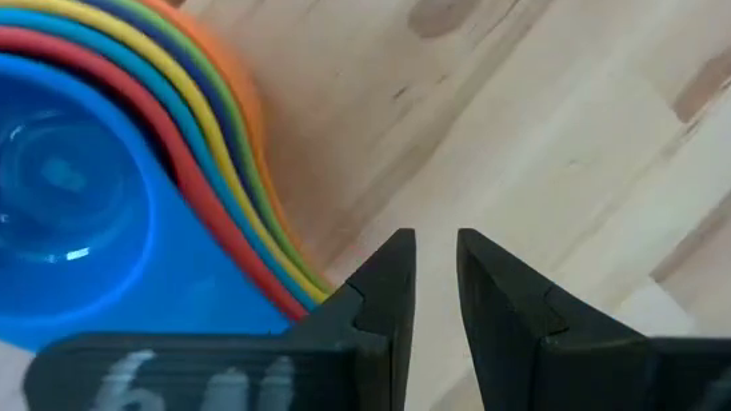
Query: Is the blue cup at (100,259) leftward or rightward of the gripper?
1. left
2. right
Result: 1.
